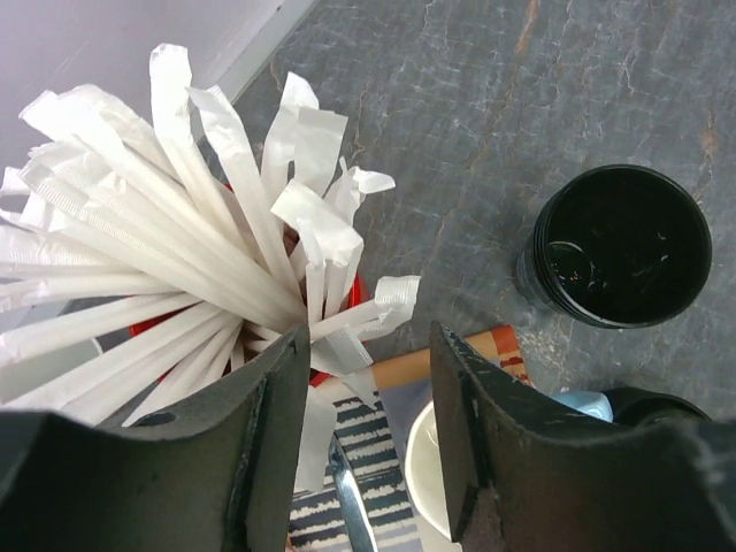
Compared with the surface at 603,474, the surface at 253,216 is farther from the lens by 139 mm.
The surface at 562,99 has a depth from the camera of 368 mm.
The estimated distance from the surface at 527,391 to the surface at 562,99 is 349 mm.
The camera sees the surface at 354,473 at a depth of 331 mm.
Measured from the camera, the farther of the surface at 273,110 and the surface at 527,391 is the surface at 273,110.
